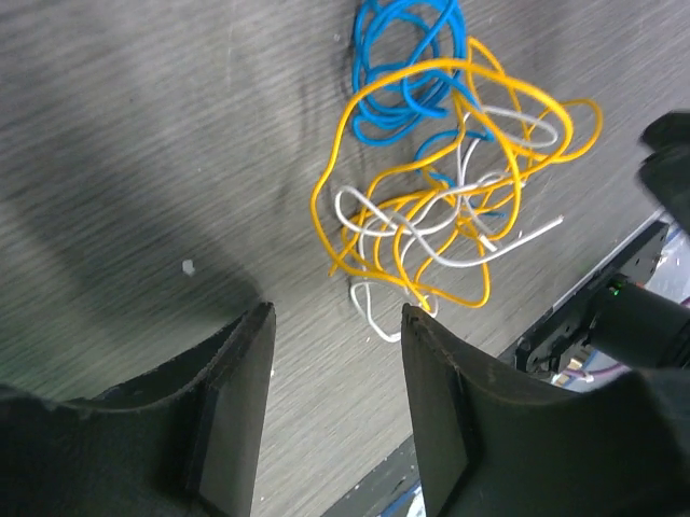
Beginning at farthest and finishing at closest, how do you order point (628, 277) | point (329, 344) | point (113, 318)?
1. point (628, 277)
2. point (329, 344)
3. point (113, 318)

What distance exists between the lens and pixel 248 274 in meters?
0.142

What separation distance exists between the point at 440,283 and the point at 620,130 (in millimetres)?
159

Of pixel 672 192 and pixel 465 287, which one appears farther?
pixel 465 287

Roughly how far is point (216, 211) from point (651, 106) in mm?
288

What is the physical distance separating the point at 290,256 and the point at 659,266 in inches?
17.71

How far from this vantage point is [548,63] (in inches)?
7.39

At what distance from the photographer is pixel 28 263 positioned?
10.2 cm

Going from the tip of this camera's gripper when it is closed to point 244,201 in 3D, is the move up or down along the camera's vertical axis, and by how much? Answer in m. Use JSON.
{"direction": "up", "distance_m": 0.036}

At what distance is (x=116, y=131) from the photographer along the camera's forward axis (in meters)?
0.101

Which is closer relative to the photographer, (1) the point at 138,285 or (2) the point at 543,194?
(1) the point at 138,285

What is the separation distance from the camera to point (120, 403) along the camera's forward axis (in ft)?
0.204

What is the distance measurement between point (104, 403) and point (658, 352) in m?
0.356

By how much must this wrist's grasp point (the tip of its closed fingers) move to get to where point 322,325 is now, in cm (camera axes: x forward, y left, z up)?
(2.5, 0.6, -0.8)

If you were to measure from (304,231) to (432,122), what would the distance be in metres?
0.065

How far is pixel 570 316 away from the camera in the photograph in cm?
32.1

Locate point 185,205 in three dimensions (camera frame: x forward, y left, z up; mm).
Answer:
(119, 45, 16)

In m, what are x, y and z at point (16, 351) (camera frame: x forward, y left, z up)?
(0.109, 0.086, -0.024)

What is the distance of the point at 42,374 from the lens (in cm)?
11.6

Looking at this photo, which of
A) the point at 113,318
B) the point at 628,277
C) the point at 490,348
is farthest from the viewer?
the point at 628,277

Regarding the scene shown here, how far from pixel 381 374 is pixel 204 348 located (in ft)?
0.437

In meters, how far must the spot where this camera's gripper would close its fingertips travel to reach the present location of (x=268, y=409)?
0.060

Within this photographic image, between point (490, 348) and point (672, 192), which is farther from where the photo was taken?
point (490, 348)

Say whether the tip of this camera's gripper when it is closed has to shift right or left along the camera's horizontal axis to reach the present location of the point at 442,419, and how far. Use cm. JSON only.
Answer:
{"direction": "right", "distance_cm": 2.4}

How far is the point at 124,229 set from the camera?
0.112 m

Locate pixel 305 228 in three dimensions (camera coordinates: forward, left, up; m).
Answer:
(0.148, 0.014, 0.011)

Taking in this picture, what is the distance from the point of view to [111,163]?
103 mm
